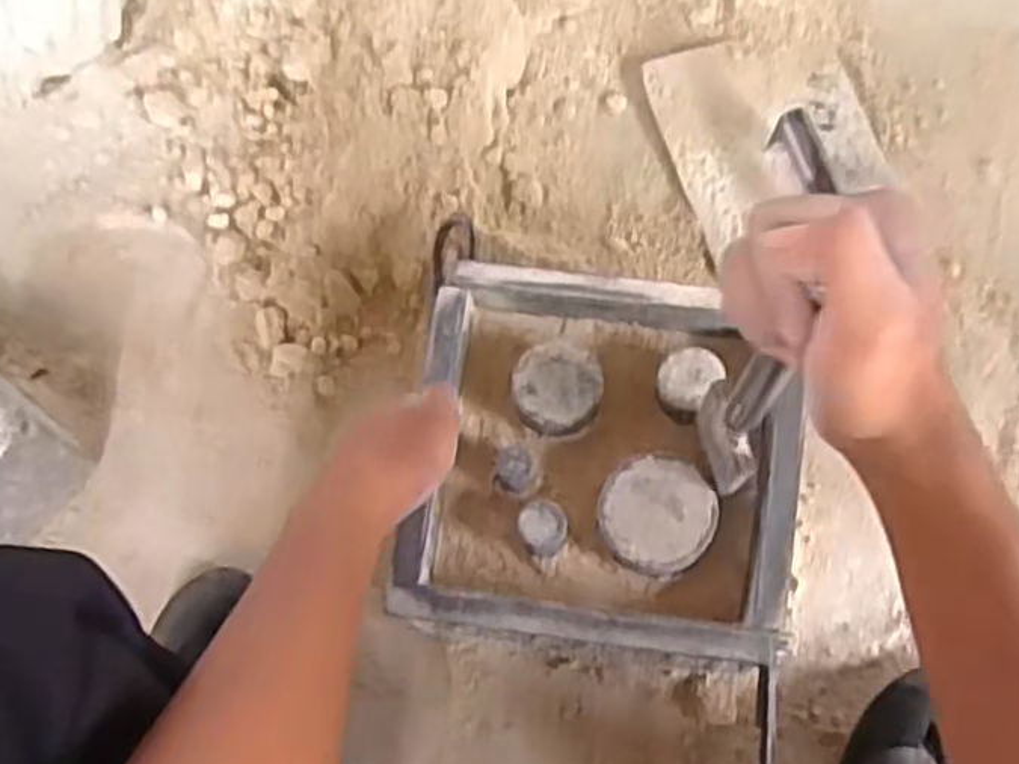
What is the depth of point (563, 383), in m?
0.62
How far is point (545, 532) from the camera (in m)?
0.60
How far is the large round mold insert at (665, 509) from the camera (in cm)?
62.2
